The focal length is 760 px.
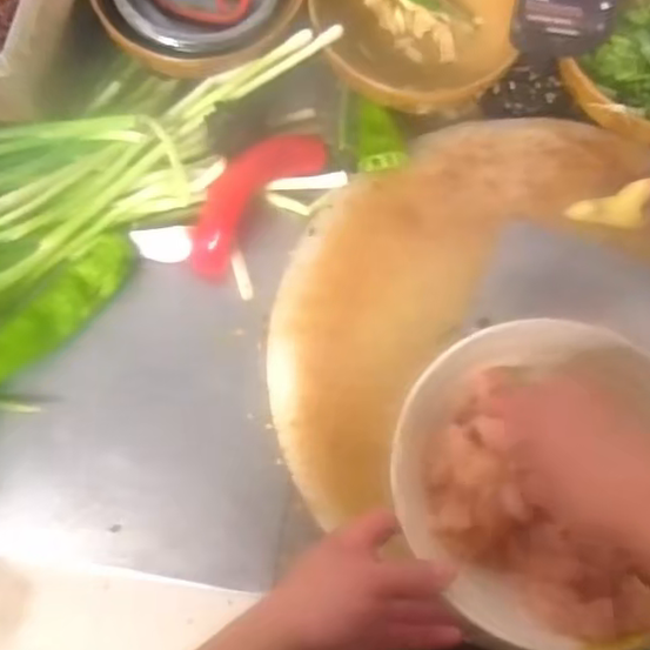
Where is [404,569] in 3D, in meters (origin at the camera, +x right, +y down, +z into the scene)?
(0.047, 0.144, 0.449)

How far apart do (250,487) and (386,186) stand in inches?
10.63

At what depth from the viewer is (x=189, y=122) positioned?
63.7 cm

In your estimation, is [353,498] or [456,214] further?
[456,214]

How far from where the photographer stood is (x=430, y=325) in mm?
628

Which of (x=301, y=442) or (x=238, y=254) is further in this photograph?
(x=238, y=254)

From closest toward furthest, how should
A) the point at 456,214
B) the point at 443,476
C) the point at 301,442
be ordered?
the point at 443,476 → the point at 301,442 → the point at 456,214

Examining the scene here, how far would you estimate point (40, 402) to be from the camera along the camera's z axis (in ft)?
1.94

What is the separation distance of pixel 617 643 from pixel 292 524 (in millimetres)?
234

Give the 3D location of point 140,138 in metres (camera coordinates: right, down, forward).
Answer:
(-0.154, -0.155, 0.627)

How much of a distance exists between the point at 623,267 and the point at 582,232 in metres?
0.04

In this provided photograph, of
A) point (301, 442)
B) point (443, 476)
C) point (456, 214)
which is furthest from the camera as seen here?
point (456, 214)

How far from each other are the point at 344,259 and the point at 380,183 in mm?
76

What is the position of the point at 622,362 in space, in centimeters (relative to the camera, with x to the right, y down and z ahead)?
(20.1, 2.6, 52.5)

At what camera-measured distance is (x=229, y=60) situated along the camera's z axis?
65.0cm

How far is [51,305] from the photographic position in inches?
23.38

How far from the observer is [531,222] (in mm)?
638

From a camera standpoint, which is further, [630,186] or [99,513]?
[630,186]

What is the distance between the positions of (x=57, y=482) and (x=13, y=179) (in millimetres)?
246

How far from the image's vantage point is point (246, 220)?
0.65m

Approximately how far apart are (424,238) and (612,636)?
1.056 ft

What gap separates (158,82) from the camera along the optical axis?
2.171 feet

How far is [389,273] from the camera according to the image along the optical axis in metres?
0.62
